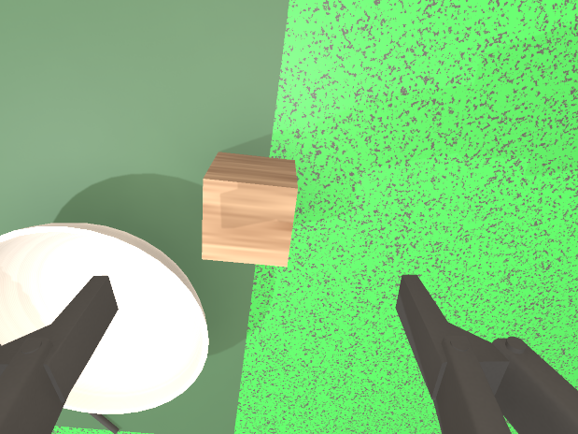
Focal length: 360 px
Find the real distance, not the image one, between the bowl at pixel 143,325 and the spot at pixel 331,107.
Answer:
roughly 0.186 meters
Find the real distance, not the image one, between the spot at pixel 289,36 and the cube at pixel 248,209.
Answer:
roughly 0.085 meters
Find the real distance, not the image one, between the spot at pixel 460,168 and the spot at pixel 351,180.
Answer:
roughly 0.061 meters
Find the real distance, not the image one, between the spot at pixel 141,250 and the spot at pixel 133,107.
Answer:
roughly 0.074 meters
